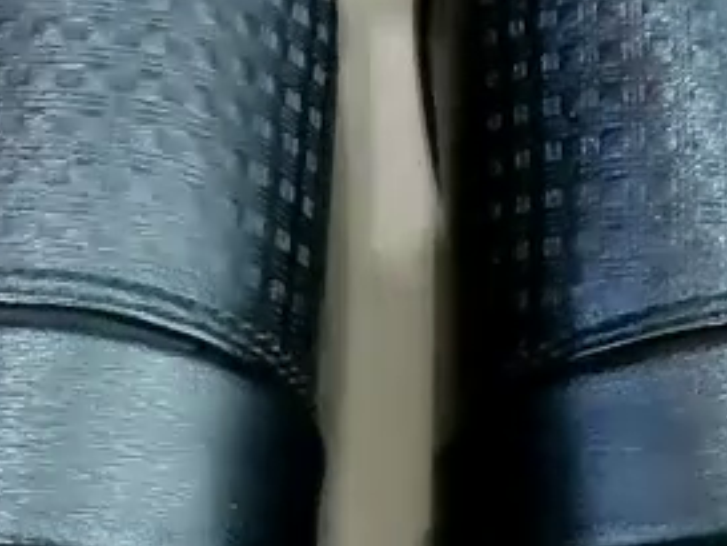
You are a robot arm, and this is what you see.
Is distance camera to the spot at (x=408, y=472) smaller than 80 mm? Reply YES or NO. NO
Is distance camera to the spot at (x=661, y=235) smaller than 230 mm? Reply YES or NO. YES
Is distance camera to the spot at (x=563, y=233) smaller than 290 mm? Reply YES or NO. YES
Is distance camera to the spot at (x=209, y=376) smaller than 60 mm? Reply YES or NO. NO
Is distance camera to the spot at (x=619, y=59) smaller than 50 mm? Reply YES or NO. NO
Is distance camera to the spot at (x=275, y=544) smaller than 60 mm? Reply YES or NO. NO
